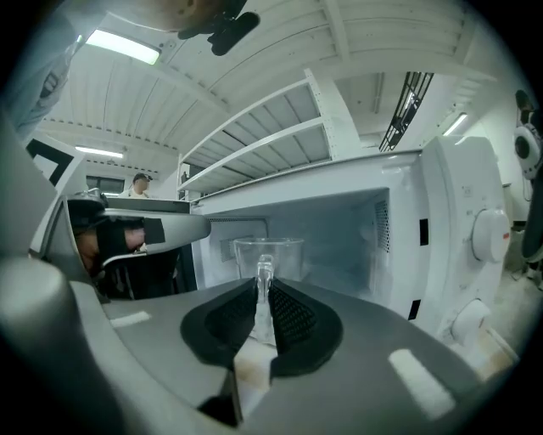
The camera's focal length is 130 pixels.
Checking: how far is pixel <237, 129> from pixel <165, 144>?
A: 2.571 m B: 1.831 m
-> A
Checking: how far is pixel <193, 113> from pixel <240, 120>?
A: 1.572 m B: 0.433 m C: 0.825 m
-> A
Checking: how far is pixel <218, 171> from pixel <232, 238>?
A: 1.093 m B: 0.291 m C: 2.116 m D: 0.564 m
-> A
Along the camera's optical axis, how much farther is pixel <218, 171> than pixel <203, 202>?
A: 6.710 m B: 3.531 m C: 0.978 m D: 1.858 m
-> C
